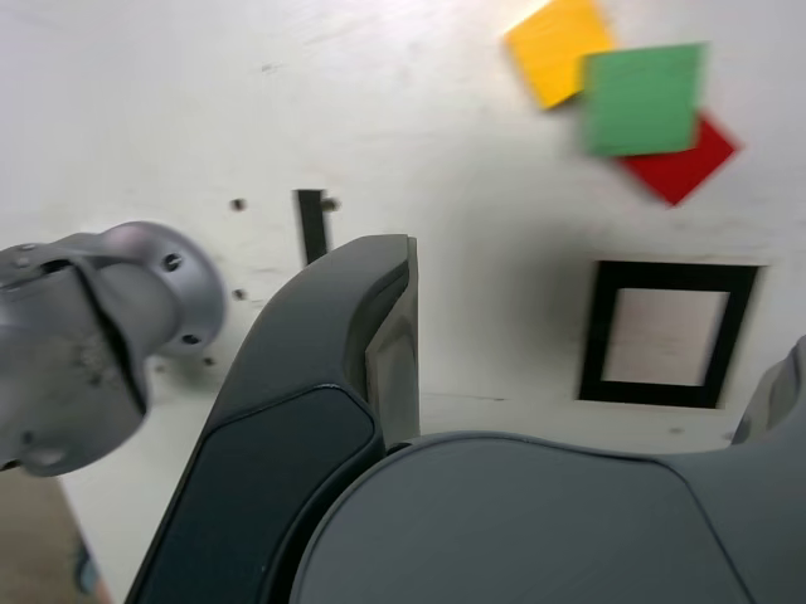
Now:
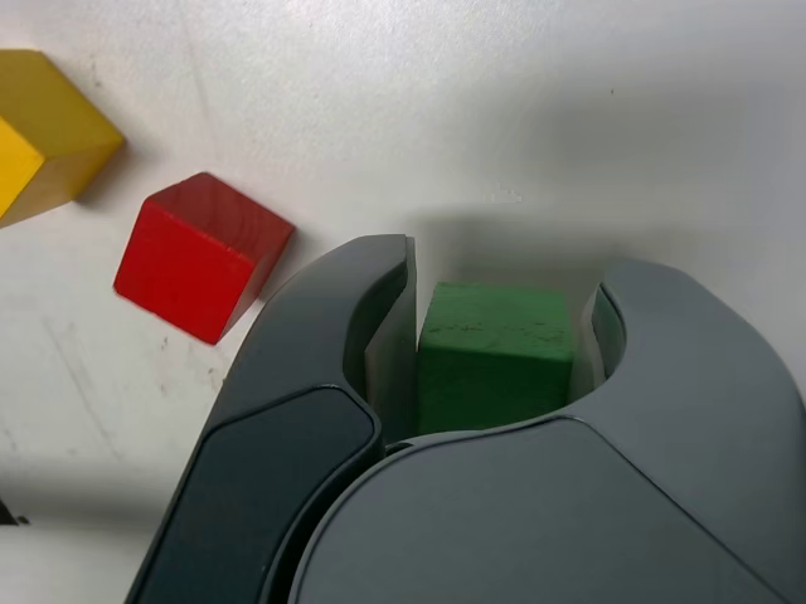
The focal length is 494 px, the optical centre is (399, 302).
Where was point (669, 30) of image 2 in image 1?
out of view
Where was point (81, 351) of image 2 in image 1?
[499, 212]
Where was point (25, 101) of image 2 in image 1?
out of view
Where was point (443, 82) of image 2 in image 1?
out of view
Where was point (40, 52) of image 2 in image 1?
out of view
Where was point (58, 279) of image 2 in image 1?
[514, 145]
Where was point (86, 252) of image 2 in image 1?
[553, 122]
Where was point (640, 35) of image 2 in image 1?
out of view
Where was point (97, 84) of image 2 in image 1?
out of view
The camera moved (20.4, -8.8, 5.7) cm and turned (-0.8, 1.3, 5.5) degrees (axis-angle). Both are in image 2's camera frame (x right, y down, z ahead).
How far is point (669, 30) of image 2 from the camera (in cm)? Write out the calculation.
In image 1: out of view, so can't triangulate
Depth ≈ 14.7 cm
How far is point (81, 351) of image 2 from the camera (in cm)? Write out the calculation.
In image 1: (499, 212)
Lens distortion: small
With the camera's turn undone = (499, 212) rotated by (0.8, -1.3, -5.5) degrees = (478, 197)
Parallax in x = 478 − 81 = 397 px
Pixels from centre = 478 − 399 = 79 px
Depth = (focal length × move right − pixels from centre × move ahead) ÷ parallax = (494 × 20.4 − 79 × 5.7) ÷ 397 = (10077.6 − 450.3) ÷ 397 = 9627.3 ÷ 397 = 24.3 cm
